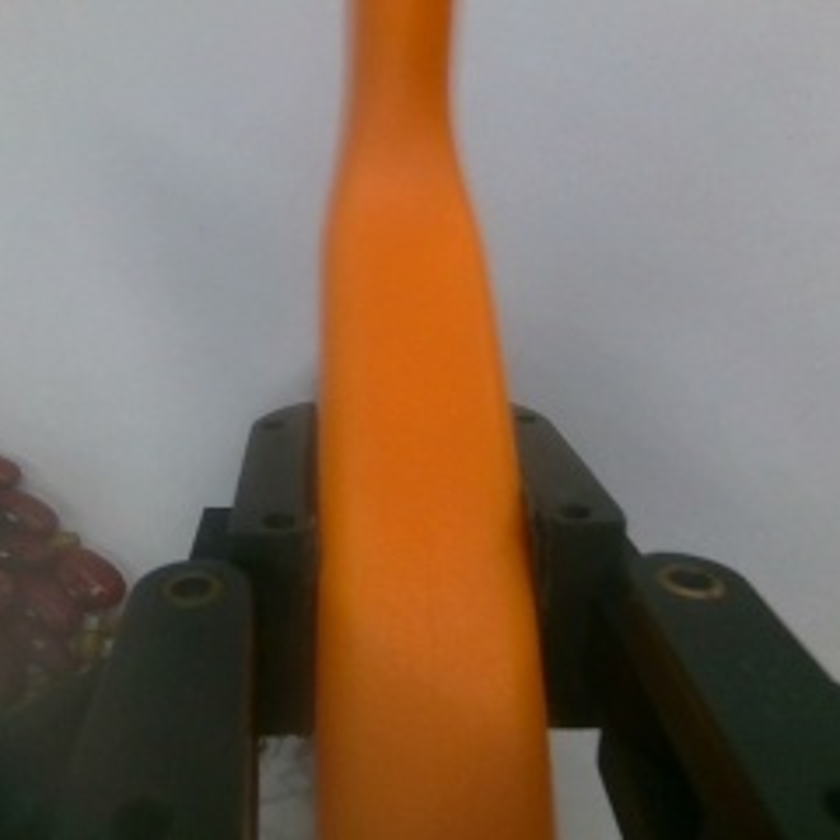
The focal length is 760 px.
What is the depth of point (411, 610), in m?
0.076
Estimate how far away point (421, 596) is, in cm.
7.7
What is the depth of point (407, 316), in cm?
9.8
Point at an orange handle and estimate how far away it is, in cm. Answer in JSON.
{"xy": [432, 719], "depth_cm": 7.0}
